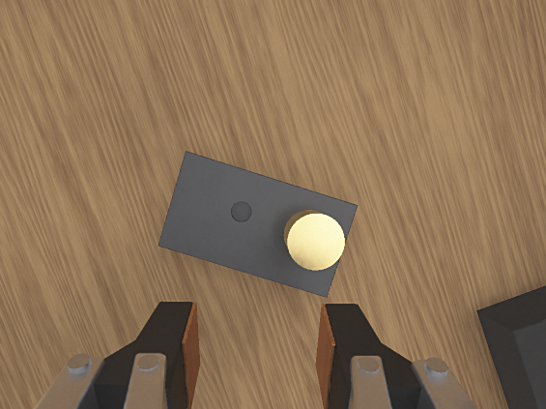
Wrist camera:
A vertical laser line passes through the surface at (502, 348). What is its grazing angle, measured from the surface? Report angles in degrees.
0
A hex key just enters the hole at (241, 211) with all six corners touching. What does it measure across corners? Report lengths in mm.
10
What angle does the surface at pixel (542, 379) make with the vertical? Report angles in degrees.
90
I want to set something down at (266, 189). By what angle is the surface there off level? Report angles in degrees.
0
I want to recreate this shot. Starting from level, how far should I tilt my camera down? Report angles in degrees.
87
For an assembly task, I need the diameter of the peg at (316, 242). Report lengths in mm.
25
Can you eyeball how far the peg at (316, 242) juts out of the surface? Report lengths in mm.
25
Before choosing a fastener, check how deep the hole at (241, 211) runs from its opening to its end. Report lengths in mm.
4
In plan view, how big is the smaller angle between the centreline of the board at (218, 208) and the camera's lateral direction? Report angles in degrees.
18
